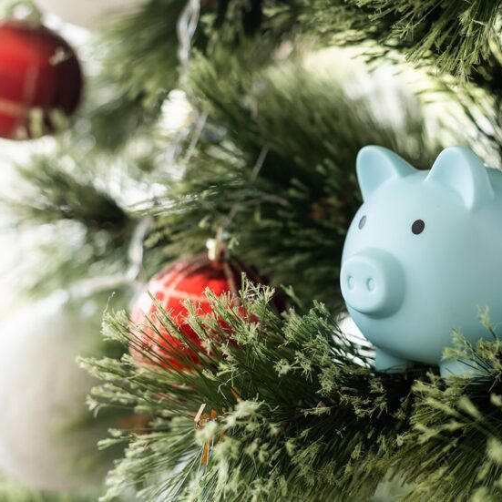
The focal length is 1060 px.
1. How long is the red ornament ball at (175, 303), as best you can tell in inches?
2.4
